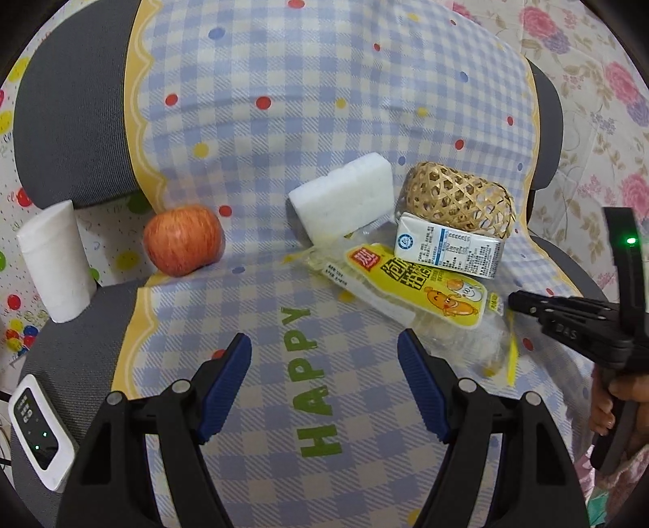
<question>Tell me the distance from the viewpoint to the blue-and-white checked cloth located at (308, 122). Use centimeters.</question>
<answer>~19.6 centimeters</answer>
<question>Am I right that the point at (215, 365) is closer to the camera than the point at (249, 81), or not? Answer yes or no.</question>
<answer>yes</answer>
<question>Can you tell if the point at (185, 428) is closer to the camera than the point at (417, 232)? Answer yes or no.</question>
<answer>yes</answer>
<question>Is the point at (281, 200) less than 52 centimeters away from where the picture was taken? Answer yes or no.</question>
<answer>yes</answer>
